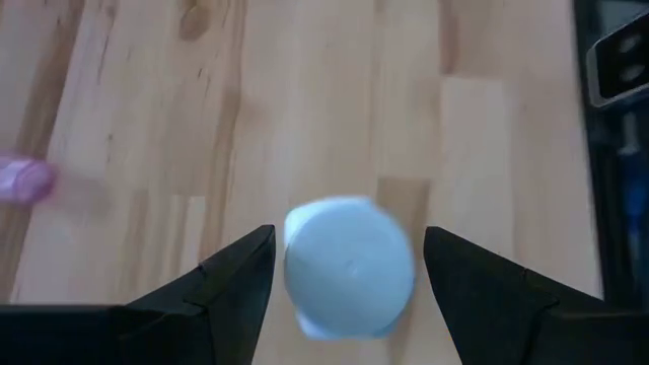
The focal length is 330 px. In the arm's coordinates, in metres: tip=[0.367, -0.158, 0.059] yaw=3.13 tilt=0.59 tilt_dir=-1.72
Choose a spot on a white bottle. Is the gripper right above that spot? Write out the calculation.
White bottle: pixel (348, 266)
Spot straight below the gripper: (357, 242)
Gap right in the image ≈ -0.005 m
Gap up in the image ≈ -0.008 m
Image right, in the arm's axes = (cos(yaw), sin(yaw)) = (cos(3.13), sin(3.13)) = (-1.000, 0.012)
Image up, in the arm's axes = (-sin(yaw), cos(yaw)) = (-0.012, -1.000)
Move = gap right × image right + gap up × image up = -0.005 × (-1.000, 0.012) + (-0.008) × (-0.012, -1.000) = (0.005, 0.008) m
New position = tip + move = (0.367, -0.158) + (0.005, 0.008) = (0.372, -0.150) m
Length of the move = √(0.005² + 0.008²) = 0.009 m
Lined up (within 0.02 m)? 0.009 < 0.02, so yes
